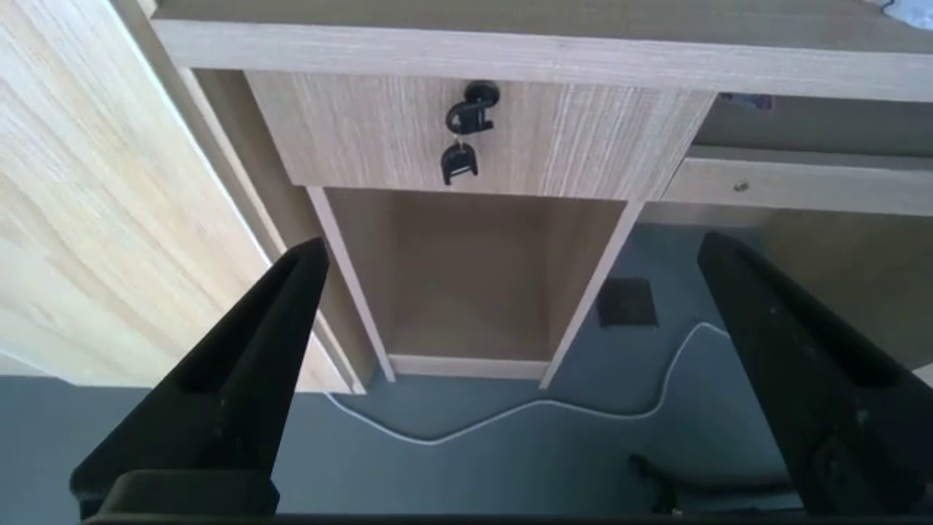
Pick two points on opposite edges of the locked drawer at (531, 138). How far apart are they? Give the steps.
Real size ≈ 27.5 cm
Edges: (270, 127), (687, 145)
Apparent size = √((687 - 270)² + (145 - 127)²) = 417 px
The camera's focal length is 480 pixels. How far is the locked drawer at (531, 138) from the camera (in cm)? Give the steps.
Distance from the camera = focal length × real size / apparent size = 480 × 27.5 / 417 = 31.7 cm
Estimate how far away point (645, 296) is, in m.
0.961
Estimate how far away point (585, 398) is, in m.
0.851
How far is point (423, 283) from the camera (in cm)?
81.1
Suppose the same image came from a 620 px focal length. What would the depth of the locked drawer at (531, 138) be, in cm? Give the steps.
Distance from the camera = focal length × real size / apparent size = 620 × 27.5 / 417 = 40.9 cm
